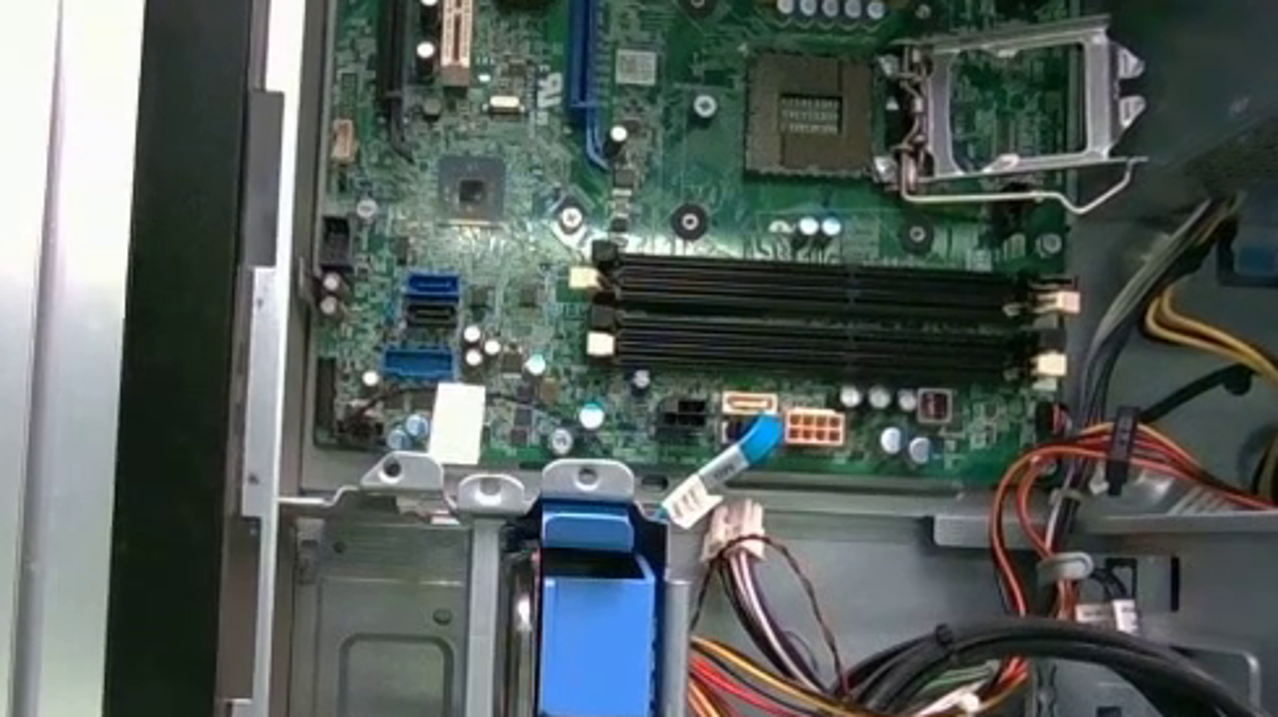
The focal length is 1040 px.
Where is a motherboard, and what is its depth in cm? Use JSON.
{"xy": [661, 191], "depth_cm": 34.3}
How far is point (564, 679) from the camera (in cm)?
19.5
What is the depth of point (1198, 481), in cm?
29.7
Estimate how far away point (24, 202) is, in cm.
35.9
